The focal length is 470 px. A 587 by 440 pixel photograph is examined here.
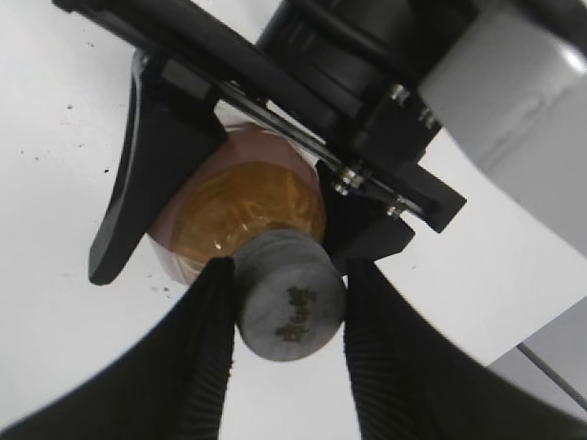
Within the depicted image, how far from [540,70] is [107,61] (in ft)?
0.859

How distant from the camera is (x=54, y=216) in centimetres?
29.7

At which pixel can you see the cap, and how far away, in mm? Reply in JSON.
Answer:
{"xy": [290, 308], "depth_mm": 109}

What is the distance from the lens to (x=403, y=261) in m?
0.398

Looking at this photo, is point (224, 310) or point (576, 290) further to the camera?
point (576, 290)

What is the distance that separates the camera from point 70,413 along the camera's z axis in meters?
0.064

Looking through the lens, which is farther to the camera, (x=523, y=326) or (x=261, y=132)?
(x=523, y=326)

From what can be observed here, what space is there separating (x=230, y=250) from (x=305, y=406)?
33.2cm

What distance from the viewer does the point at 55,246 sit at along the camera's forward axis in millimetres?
305

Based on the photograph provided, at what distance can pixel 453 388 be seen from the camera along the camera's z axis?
0.069m

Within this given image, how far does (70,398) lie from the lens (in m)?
0.068

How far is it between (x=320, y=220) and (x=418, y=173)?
37mm

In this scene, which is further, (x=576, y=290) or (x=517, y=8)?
(x=576, y=290)

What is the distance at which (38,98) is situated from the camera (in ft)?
0.885

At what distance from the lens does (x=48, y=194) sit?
291 mm

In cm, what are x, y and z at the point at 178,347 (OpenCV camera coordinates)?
(-2.0, 2.2, 8.1)

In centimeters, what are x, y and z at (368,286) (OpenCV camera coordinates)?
(1.6, 1.4, 10.2)

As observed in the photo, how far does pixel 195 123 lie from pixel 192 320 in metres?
0.053
